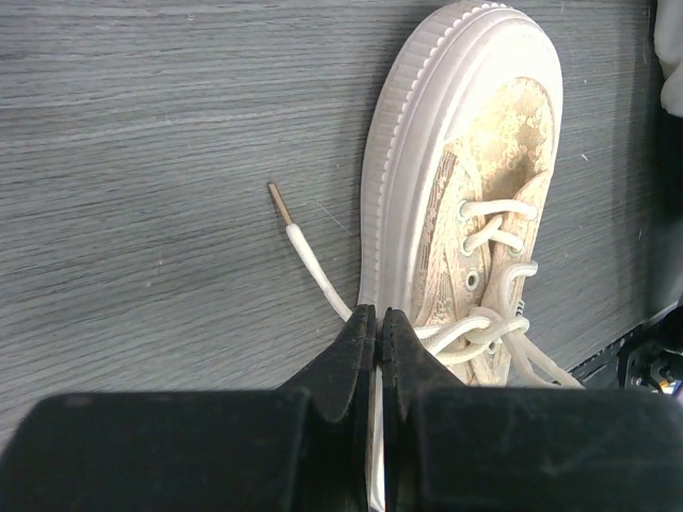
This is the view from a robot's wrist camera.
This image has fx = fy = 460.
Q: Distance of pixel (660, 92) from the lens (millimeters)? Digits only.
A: 342
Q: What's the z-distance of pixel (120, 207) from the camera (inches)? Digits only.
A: 6.7
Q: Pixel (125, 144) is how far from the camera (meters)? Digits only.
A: 0.165
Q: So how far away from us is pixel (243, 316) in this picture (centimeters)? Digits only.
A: 20.3
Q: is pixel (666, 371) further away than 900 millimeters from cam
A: No.
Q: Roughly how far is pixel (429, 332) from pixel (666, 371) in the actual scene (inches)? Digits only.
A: 15.5
